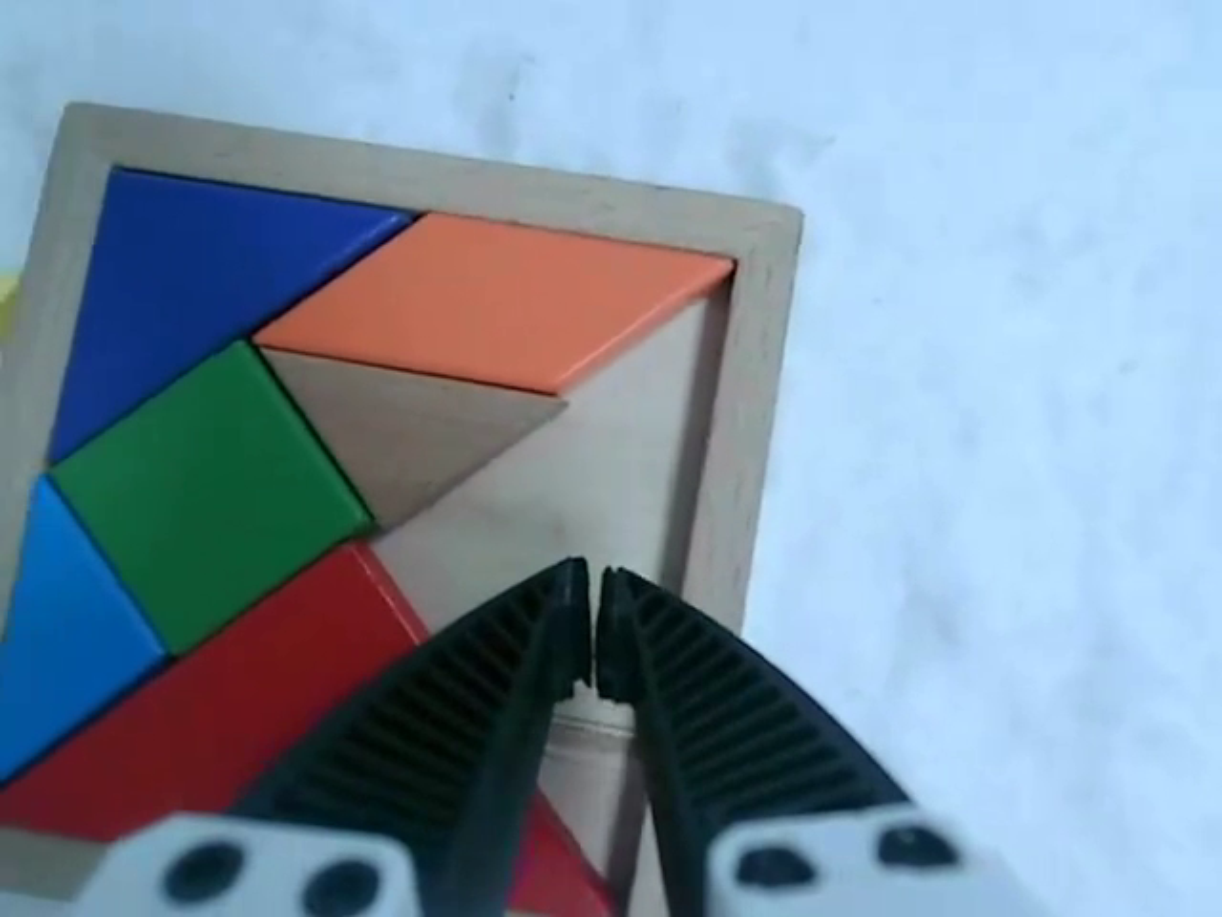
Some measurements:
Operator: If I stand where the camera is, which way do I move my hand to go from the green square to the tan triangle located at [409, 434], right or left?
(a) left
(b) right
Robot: (b) right
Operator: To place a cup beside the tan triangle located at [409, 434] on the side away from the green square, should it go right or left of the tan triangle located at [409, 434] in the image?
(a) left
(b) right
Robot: (b) right
